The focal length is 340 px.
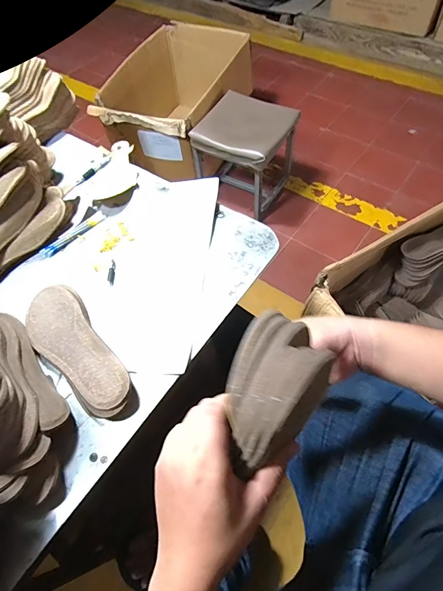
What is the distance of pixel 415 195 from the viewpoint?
128.4cm

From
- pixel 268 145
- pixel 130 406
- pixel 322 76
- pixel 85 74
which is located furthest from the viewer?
pixel 85 74

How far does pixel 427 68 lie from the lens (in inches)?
65.54

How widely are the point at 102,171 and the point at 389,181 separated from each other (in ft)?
3.60

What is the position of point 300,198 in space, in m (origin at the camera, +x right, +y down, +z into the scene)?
(0.300, -0.368, 1.306)

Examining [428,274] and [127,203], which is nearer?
[127,203]

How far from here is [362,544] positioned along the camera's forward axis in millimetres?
380

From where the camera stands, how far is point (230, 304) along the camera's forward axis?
0.55m

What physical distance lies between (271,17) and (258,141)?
1.38 meters

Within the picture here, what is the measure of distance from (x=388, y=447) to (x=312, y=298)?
0.34 meters

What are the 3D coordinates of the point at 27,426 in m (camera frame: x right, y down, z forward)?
(-0.230, 0.155, 0.407)

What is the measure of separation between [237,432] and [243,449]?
15mm

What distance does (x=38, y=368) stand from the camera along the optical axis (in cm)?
50.0

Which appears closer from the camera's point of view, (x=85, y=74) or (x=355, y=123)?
(x=355, y=123)

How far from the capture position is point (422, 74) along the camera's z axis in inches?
65.80

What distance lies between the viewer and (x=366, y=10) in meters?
1.67

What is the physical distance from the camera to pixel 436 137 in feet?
4.72

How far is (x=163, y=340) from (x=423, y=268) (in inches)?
26.78

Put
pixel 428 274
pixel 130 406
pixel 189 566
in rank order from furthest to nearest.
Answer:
pixel 428 274 > pixel 130 406 > pixel 189 566

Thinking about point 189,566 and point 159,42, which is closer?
point 189,566

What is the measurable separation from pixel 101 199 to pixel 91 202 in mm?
21

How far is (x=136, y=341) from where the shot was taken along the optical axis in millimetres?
529

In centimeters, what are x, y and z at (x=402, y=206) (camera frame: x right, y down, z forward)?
(67.0, -33.1, 127.7)
